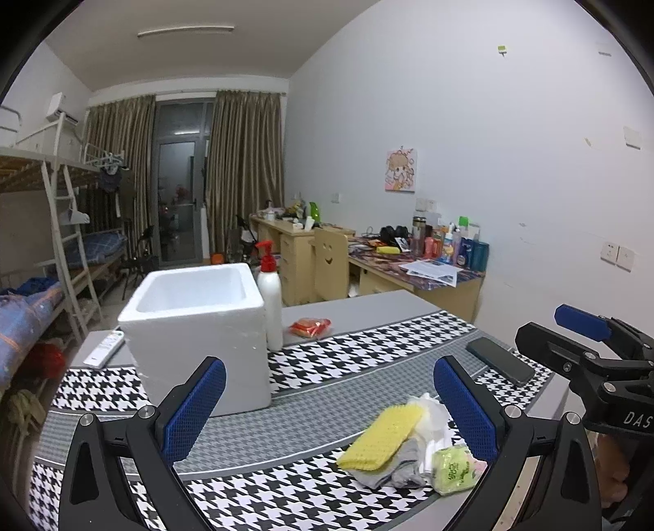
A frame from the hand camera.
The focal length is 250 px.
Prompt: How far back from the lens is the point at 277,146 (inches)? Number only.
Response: 135.5

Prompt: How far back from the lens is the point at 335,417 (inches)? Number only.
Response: 12.1

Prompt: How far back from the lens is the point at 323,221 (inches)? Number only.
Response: 104.7

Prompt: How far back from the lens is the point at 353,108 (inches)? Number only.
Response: 73.5

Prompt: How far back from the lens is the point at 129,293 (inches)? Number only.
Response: 89.5

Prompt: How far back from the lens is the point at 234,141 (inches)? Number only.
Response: 122.4

